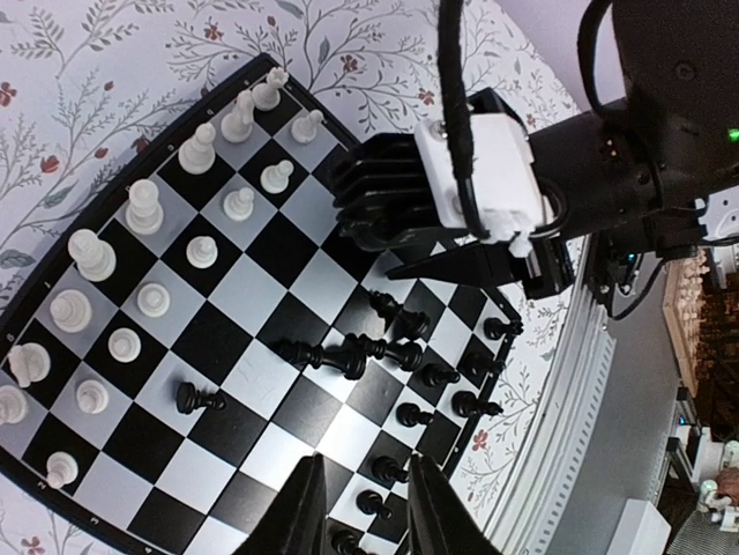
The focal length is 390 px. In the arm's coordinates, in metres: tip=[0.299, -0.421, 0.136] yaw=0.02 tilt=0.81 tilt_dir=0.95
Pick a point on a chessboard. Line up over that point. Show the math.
Chessboard: at (168, 480)
Spot straight below the gripper: (251, 406)
Offset right in the image ~ -0.046 m
Offset up in the image ~ -0.038 m
Image right, in the arm's axes = (cos(yaw), sin(yaw)) = (cos(0.02), sin(0.02)) = (1.000, 0.020)
Image up, in the arm's axes = (-sin(yaw), cos(yaw)) = (-0.020, 1.000)
Move = offset right * image right + offset up * image up = -0.046 * (1.000, 0.020) + (-0.038) * (-0.020, 1.000) = (-0.045, -0.039) m
Target = tip + move = (0.299, -0.421) + (-0.045, -0.039) = (0.254, -0.460) m
Distance to move = sqrt((-0.045)**2 + (-0.039)**2) = 0.060 m
Lined up before moving (within 0.02 m)? 0.060 >= 0.02, so no
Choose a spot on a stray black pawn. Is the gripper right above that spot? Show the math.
Stray black pawn: at (191, 399)
Spot straight below the gripper: (251, 406)
Offset right in the image ~ -0.033 m
Offset up in the image ~ 0.007 m
Image right, in the arm's axes = (cos(yaw), sin(yaw)) = (cos(0.02), sin(0.02)) = (1.000, 0.020)
Image up, in the arm's axes = (-sin(yaw), cos(yaw)) = (-0.020, 1.000)
Move = offset right * image right + offset up * image up = -0.033 * (1.000, 0.020) + 0.007 * (-0.020, 1.000) = (-0.033, 0.006) m
Target = tip + move = (0.299, -0.421) + (-0.033, 0.006) = (0.266, -0.415) m
Distance to move = sqrt((-0.033)**2 + 0.006**2) = 0.034 m
Lined up (within 0.02 m)? 0.034 >= 0.02, so no
